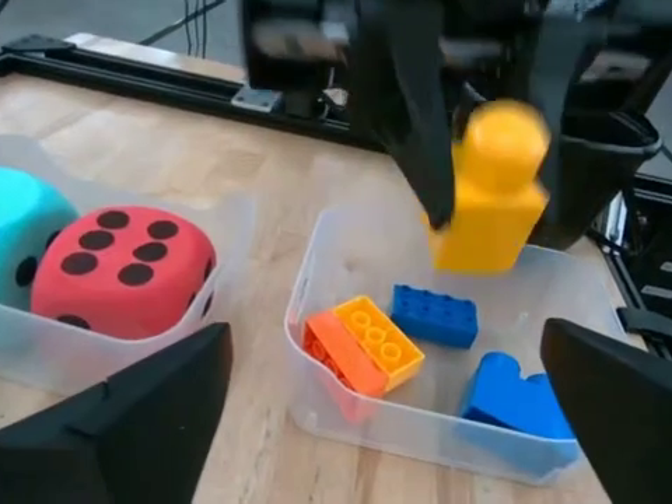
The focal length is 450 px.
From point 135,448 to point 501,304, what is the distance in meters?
0.339

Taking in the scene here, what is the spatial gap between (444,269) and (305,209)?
290mm

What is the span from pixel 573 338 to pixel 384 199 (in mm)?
402

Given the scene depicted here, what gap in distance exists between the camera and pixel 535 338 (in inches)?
14.11

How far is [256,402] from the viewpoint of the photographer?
0.283 m

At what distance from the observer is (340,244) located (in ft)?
1.227

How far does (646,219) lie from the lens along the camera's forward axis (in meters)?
0.566

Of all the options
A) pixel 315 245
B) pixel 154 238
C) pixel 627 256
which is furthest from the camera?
pixel 627 256

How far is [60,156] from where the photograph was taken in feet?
1.478

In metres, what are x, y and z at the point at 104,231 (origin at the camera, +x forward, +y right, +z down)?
(0.254, -0.129, -0.011)

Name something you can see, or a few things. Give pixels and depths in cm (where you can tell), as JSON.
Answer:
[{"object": "yellow brick", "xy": [492, 189], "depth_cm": 14.9}, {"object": "clear box", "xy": [312, 300]}, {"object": "orange brick", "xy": [366, 343], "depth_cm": 28.9}]

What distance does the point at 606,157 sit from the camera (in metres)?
0.347

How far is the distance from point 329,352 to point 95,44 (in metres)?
0.624

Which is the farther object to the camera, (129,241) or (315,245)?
(315,245)

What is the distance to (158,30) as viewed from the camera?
3.321 metres

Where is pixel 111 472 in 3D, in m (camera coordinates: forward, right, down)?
(0.062, -0.031, 0.030)

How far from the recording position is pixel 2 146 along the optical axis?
0.318 meters

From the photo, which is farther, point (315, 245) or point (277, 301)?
point (277, 301)
